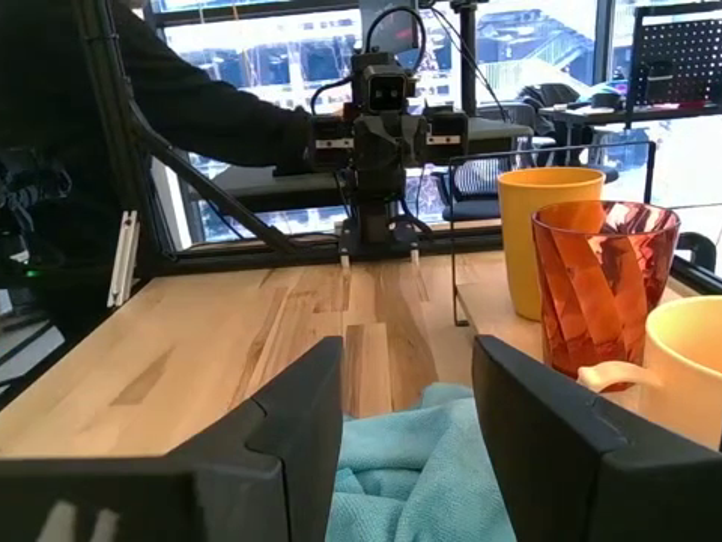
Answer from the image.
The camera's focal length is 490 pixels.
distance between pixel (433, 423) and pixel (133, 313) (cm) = 48
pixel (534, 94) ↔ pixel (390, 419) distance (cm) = 359
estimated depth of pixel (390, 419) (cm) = 34
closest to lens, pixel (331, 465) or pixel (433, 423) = pixel (331, 465)
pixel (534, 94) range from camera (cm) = 344
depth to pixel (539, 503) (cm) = 8
